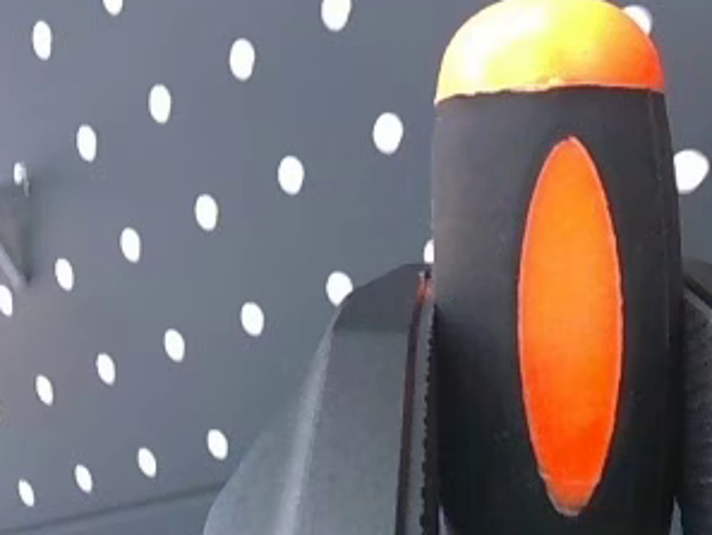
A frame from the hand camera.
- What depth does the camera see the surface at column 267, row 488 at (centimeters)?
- Somewhere near 6.7 cm.
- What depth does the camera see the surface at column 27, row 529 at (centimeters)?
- Somewhere near 27.6 cm.
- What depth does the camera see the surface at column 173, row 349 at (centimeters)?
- Somewhere near 22.0 cm.
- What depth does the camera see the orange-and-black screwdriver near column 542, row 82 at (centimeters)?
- Somewhere near 7.7 cm.
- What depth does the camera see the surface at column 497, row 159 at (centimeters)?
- Somewhere near 7.9 cm.
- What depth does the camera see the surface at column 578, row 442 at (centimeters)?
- Somewhere near 7.7 cm.
